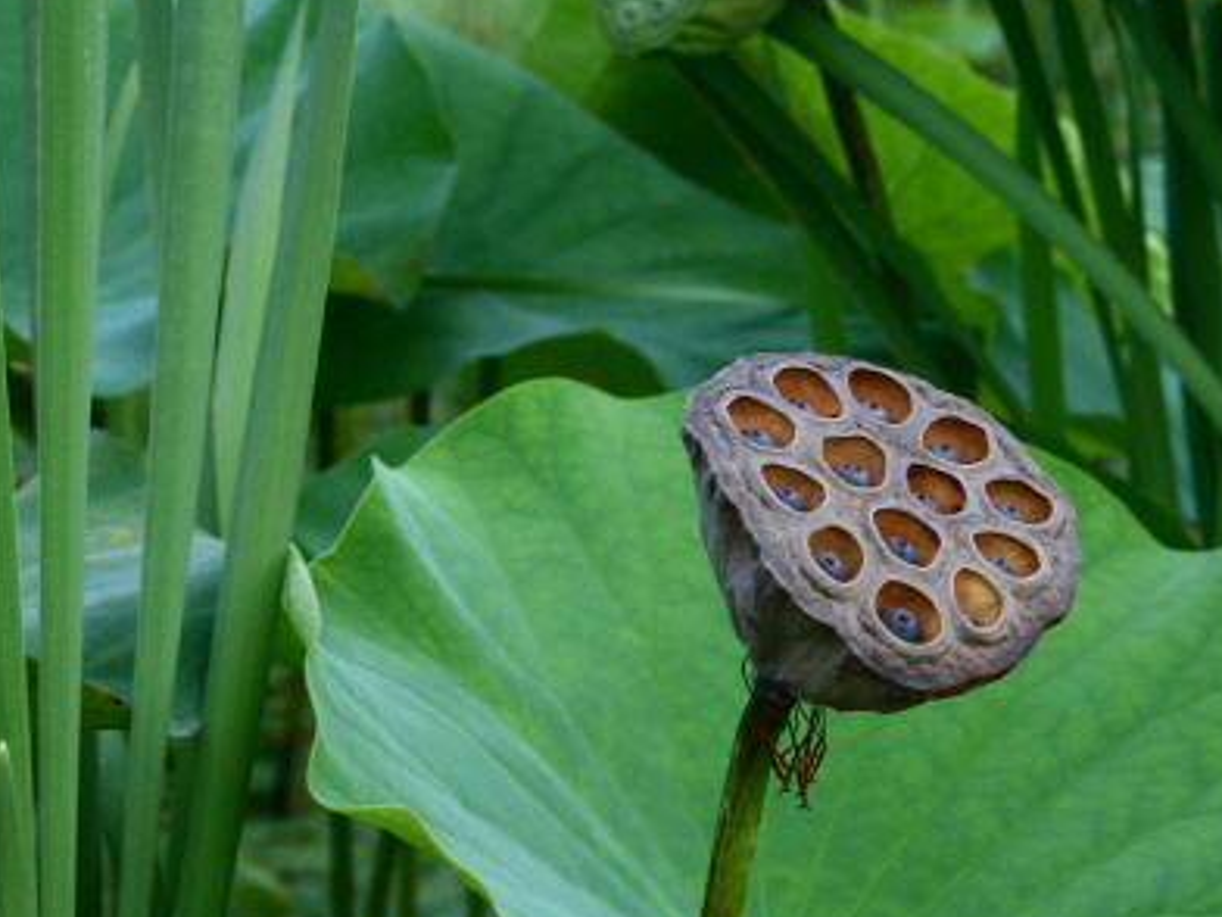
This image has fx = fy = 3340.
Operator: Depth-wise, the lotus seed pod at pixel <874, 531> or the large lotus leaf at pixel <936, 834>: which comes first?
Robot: the lotus seed pod
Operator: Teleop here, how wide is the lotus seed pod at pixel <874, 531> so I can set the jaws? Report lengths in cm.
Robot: around 9.7 centimeters
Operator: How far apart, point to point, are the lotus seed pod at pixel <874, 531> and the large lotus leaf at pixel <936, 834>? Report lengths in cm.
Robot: around 25.5 centimeters
